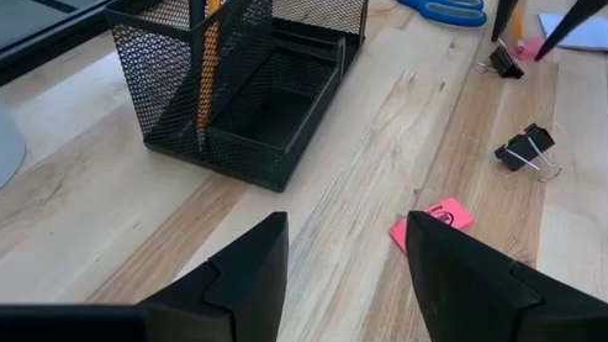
- In this image, should the gripper shift left or right to widen the gap between itself and the clip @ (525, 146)?
= left
- Please identify whether the organizer @ (287, 22) or the pink eraser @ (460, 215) is farther from the gripper's fingertips.
= organizer
- To reach the scissors, does the organizer @ (287, 22) need to go left or right, judging by the image?
= right
- The scissors is staying where it is; to get the clip there, must it go farther from the camera or closer to it?
= farther
- Tell me whether the scissors needs to go down or up in the image to reach the clip.
= down
